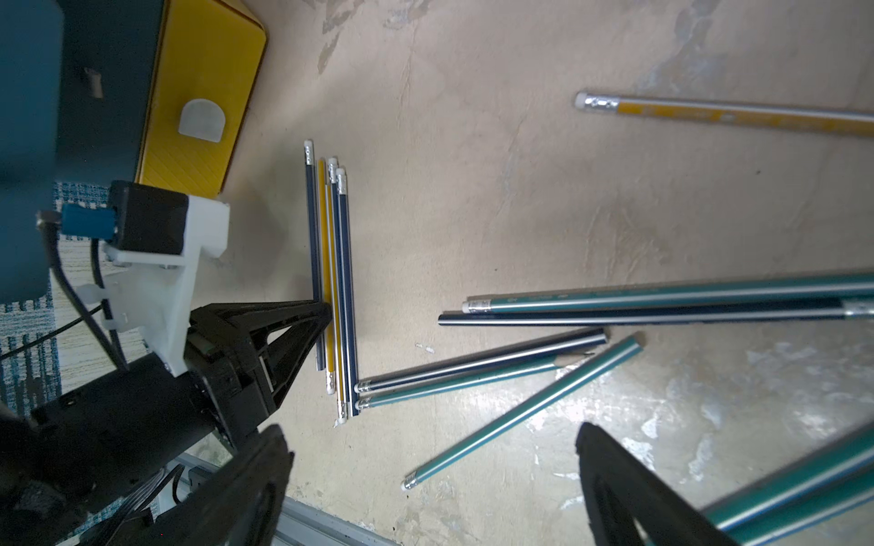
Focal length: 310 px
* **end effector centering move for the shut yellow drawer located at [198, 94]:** left: 21.7 centimetres and up: 9.7 centimetres
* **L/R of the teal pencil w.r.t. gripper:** right
